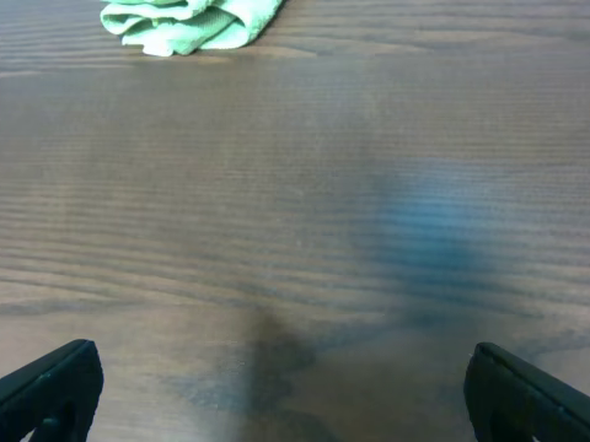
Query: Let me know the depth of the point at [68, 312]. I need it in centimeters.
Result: 20.0 centimeters
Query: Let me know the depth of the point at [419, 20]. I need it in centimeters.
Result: 28.3 centimeters
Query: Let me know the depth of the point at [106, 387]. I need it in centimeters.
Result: 17.9 centimeters
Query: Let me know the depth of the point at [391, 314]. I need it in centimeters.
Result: 18.2 centimeters
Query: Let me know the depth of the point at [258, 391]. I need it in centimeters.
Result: 17.2 centimeters
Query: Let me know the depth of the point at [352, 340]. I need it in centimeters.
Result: 17.8 centimeters
